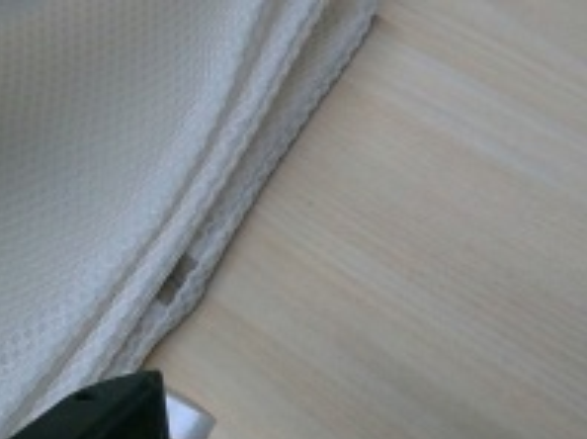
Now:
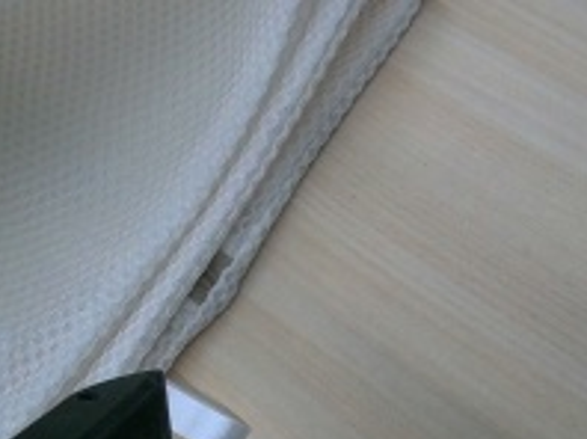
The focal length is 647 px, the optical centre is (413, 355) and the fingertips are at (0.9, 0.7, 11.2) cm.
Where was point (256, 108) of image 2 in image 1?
[215, 122]
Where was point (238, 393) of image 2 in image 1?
[205, 387]
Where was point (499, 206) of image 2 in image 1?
[445, 206]
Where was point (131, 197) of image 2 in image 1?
[102, 206]
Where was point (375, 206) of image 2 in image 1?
[330, 210]
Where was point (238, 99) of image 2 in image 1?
[199, 114]
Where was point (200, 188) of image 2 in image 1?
[164, 196]
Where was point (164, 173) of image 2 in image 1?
[132, 184]
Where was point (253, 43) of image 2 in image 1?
[211, 63]
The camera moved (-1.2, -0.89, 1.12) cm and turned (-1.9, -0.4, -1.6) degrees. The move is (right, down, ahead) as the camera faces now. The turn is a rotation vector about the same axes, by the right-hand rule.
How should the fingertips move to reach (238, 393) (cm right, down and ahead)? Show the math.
In image 1: (205, 387)
Lens distortion: small
Corrected for the turn = (205, 387) rotated by (1.9, 0.4, 1.6) degrees = (210, 360)
Parallax in y = 360 - 393 = -33 px
Pixels from centre = 360 - 355 = 5 px
Depth = (focal length * move down - pixels from centre * move ahead) / parallax = (647 * (-0.89) - 5 * 1.12) / (-33) = (-575.83 - 5.6) / (-33) = -581.43 / (-33) = 17.6 cm
Right of the camera = (x - centre x) * depth / focal length = (238 - 413) * 17.6 / 647 = -4.8 cm
Down from the camera = (y - centre y) * depth / focal length = (393 - 355) * 17.6 / 647 = 1.0 cm
Offset = (right, down, depth) - fingertips = (-4.8, 1.0, 17.6) - (0.9, 0.7, 11.2) = (-5.7, 0.3, 6.4) cm
If I closed now, would that point be between the fingertips? no
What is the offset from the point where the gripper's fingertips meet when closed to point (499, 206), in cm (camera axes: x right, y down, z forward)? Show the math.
In image 1: (445, 206)
Lens distortion: small
Corrected for the turn = (445, 206) rotated by (1.9, 0.4, 1.6) degrees = (454, 184)
Parallax in x = 454 - 499 = -45 px
Pixels from centre = 454 - 413 = 41 px
Depth = (focal length * move right - pixels from centre * move ahead) / parallax = (647 * (-1.2) - 41 * 1.12) / (-45) = (-776.4 - 45.92) / (-45) = -822.32 / (-45) = 18.3 cm
Right of the camera = (x - centre x) * depth / focal length = (499 - 413) * 18.3 / 647 = 2.4 cm
Down from the camera = (y - centre y) * depth / focal length = (206 - 355) * 18.3 / 647 = -4.2 cm
Offset = (right, down, depth) - fingertips = (2.4, -4.2, 18.3) - (0.9, 0.7, 11.2) = (1.5, -4.9, 7.1) cm
If I closed now, would that point be between the fingertips? no
